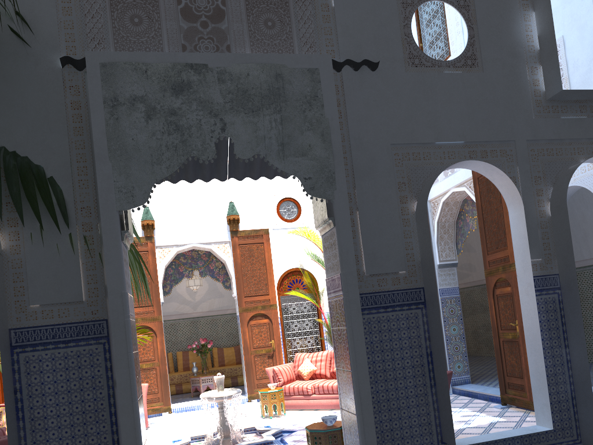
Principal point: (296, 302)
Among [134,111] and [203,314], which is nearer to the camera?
[134,111]

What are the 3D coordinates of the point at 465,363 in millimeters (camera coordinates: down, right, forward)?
(742, 2077, 6243)

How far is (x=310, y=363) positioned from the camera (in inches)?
257

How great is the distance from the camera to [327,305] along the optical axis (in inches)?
305

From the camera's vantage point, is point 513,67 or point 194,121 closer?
point 194,121

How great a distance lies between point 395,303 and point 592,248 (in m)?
5.08

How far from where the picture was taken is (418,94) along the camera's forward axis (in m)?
3.15

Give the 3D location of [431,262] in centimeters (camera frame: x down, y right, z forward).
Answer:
(-24, 79, 295)

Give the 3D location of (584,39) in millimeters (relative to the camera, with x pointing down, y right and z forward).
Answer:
(-1966, 2155, 3793)

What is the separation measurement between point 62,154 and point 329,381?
13.9ft

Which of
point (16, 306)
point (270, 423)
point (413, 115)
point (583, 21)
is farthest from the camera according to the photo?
point (270, 423)

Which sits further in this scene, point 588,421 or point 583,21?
point 583,21

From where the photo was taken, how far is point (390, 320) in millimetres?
3013

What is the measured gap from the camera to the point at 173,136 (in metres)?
2.52

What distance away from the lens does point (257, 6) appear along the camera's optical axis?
9.72 ft

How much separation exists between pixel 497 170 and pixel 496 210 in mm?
1883

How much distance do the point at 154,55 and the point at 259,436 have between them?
365cm

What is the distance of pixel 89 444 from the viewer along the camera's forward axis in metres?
2.60

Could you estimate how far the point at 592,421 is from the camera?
3.14m

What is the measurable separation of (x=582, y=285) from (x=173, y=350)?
6792 millimetres

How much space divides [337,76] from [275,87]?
1.91 ft

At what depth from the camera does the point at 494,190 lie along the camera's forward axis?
4.85 metres

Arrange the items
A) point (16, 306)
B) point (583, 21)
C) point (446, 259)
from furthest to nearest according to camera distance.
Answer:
point (446, 259), point (583, 21), point (16, 306)
